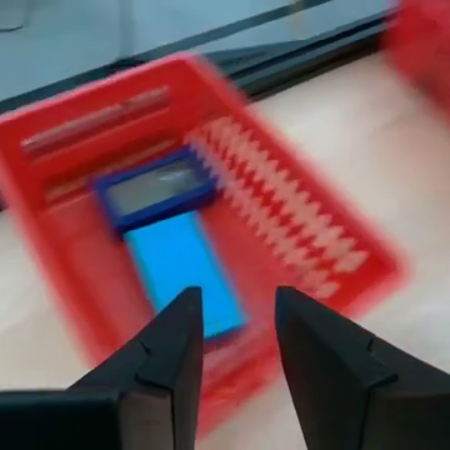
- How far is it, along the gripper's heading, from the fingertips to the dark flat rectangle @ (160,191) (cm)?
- 11.1 cm
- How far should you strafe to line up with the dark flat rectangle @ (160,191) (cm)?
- 3.1 cm left
